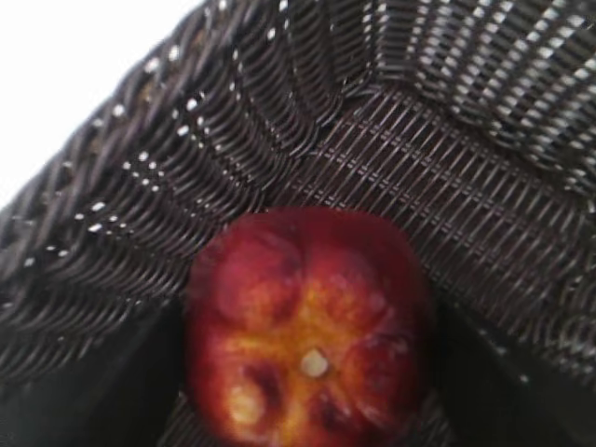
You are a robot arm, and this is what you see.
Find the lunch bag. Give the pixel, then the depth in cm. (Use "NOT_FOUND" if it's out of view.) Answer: NOT_FOUND
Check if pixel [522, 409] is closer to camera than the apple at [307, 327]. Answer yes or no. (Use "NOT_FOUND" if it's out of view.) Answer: Yes
